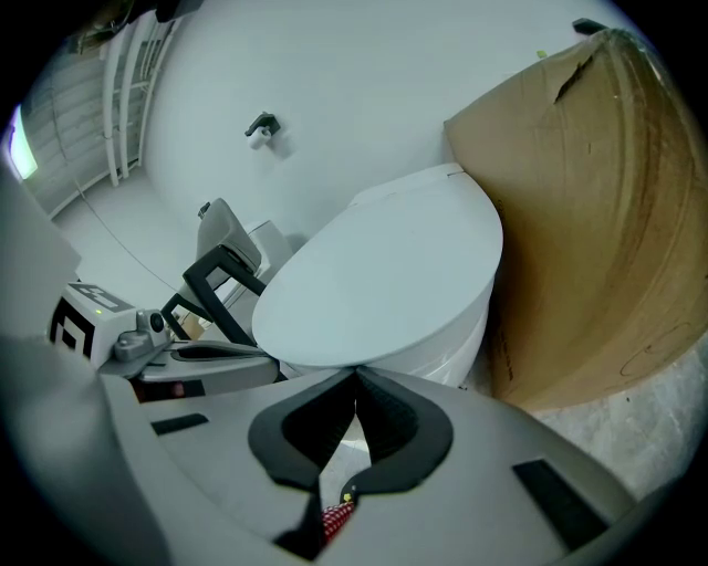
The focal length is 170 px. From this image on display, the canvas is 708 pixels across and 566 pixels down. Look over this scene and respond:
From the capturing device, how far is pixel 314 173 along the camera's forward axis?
0.82 m

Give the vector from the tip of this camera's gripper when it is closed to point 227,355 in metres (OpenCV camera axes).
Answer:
(-0.101, 0.007, 0.007)

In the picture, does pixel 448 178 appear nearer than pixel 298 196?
Yes

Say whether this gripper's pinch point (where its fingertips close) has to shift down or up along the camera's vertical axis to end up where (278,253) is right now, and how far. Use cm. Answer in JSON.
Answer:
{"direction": "up", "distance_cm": 25.2}

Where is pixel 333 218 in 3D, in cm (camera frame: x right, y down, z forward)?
(-13.5, -41.8, 100.2)

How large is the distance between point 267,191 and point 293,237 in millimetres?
386

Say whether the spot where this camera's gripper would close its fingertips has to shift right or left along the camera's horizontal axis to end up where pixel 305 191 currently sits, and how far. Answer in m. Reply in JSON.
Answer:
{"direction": "left", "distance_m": 0.292}

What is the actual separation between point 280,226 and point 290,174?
431 mm

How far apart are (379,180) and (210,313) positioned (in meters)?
0.87

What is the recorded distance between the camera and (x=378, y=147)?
0.64 metres

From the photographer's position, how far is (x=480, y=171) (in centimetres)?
27.1

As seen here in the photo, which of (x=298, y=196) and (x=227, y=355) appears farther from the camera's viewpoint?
(x=298, y=196)

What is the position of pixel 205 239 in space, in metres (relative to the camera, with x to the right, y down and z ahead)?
(-0.596, -0.181, 0.518)

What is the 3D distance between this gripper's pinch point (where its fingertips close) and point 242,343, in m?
0.32

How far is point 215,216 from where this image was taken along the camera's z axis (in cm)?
46.9

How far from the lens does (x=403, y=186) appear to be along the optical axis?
1.506ft

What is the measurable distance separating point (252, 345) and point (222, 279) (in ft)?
1.50

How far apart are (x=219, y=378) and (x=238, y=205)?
1.55 m

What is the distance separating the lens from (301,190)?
92.2 centimetres

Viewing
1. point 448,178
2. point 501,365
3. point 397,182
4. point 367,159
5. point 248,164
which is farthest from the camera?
point 248,164

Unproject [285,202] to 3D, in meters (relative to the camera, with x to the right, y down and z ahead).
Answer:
(-0.467, -0.555, 1.014)

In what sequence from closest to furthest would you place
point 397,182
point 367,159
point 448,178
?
point 448,178 < point 397,182 < point 367,159

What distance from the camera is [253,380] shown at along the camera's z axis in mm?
103

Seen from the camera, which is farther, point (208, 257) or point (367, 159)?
point (367, 159)

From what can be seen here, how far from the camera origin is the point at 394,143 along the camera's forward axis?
0.61m

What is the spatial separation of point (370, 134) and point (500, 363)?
96.9 centimetres

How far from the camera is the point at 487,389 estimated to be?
32.9 cm
